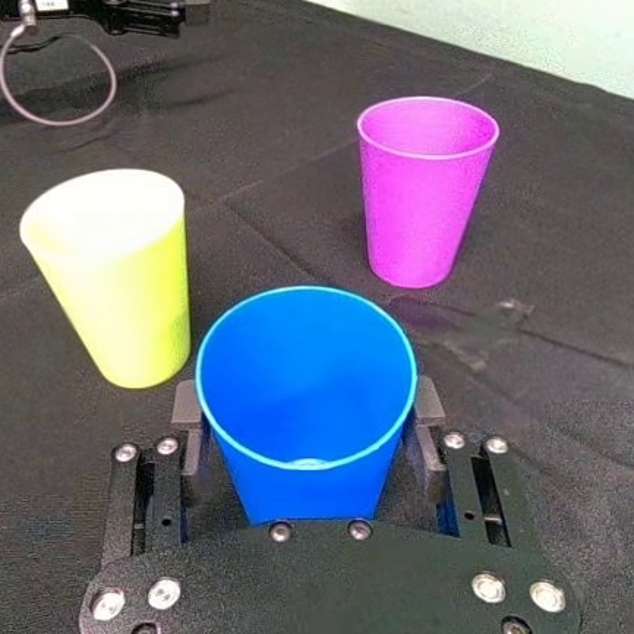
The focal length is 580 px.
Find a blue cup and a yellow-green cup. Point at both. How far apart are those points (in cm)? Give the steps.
Blue cup: pixel (306, 369), depth ≈ 20.5 cm
Yellow-green cup: pixel (104, 232), depth ≈ 25.2 cm
Offset in the image plane ≈ 10.0 cm
Depth offset = 25.2 − 20.5 = 4.7 cm
Straight-line distance = √(offset in the image plane² + depth offset²) = √(10.0² + 4.7²) = 11.0 cm
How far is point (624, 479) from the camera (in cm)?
21.6
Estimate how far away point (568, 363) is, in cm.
26.0
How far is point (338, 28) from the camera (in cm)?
63.6
